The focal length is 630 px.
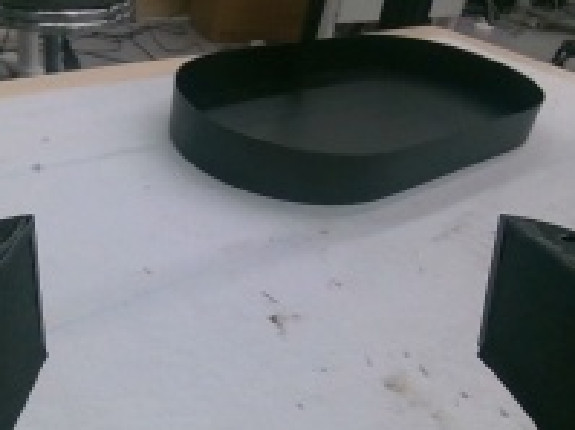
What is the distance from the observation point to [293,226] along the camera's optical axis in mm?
309

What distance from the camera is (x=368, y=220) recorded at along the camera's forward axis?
0.33 m

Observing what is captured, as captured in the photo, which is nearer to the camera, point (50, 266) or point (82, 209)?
point (50, 266)

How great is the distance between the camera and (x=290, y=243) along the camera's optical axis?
295mm

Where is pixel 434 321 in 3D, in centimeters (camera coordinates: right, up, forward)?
(6.0, -4.4, 26.6)

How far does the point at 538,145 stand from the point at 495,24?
12.088 ft

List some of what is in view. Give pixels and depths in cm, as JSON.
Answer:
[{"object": "tray", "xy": [356, 116], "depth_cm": 45.3}]

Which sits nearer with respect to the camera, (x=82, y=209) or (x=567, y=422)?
(x=567, y=422)

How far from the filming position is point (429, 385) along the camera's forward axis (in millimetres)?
232

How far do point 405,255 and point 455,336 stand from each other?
0.06 m

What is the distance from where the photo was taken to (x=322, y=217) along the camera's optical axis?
0.32m

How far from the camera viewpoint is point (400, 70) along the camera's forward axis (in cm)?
54.7

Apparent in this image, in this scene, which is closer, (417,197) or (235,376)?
(235,376)

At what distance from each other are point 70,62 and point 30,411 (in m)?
1.02

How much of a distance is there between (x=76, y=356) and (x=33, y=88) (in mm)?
261

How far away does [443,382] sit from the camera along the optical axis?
235 millimetres

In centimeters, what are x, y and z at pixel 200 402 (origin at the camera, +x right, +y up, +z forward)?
(-2.9, -6.2, 20.1)

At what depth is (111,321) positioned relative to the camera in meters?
0.23
